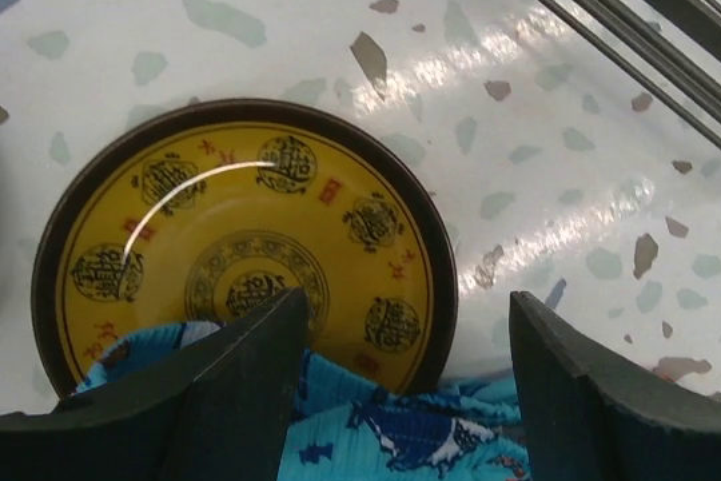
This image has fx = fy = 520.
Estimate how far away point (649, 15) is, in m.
0.224
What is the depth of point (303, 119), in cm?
19.0
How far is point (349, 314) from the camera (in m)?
0.213
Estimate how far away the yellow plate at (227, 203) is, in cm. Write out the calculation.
True size ≈ 14.4 cm
Edges: (40, 249), (448, 244)
Size in pixels = sqrt((448 - 40)^2 + (249 - 244)^2) = 408 px
Distance = focal length * true size / size in pixels = 520 * 14.4 / 408 = 18.4 cm
